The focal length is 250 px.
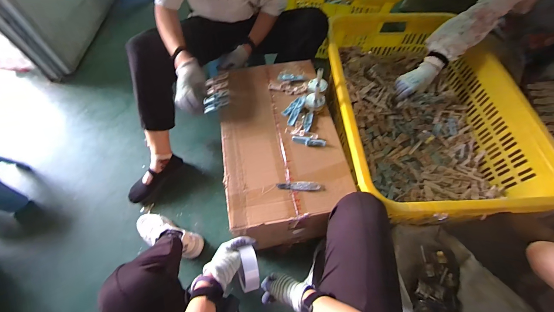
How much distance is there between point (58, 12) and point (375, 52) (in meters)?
1.522

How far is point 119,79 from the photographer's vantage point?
4.344 ft

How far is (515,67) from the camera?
3.408ft

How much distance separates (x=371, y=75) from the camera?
1.039 meters

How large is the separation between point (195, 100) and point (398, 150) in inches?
29.79

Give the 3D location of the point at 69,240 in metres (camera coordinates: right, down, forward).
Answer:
(-0.778, 0.317, 0.942)

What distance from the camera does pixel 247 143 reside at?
30.27 inches

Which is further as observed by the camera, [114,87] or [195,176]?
[114,87]

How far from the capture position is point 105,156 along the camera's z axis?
1.091 metres

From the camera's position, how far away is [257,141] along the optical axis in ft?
2.544

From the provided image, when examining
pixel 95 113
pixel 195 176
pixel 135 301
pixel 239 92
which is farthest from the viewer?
pixel 95 113

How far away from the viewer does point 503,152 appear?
818mm

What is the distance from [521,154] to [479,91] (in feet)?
0.886

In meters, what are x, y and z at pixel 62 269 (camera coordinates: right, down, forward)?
(-0.757, 0.400, 0.884)

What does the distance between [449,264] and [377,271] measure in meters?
0.516

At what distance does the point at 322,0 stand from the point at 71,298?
1508 mm

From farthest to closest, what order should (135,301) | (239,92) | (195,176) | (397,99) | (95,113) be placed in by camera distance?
(95,113)
(195,176)
(397,99)
(239,92)
(135,301)

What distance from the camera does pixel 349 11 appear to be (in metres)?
1.150

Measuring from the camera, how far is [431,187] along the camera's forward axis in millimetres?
848

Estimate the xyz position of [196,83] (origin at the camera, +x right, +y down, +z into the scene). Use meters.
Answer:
(-0.252, -0.228, 0.788)

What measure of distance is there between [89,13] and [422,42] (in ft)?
5.591

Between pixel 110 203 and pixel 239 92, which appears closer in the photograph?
pixel 239 92

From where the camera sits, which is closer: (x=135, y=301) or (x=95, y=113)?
(x=135, y=301)
